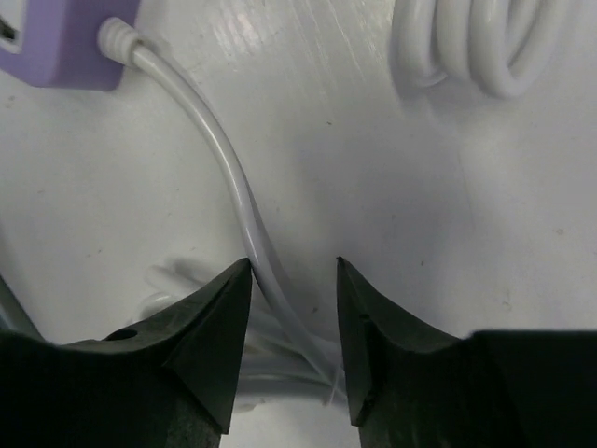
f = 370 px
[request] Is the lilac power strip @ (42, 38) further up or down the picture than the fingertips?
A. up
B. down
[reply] A.
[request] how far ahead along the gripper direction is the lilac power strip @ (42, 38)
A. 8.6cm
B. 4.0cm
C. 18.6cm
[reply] B.
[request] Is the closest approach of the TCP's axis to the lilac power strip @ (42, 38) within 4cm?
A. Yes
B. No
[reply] B.
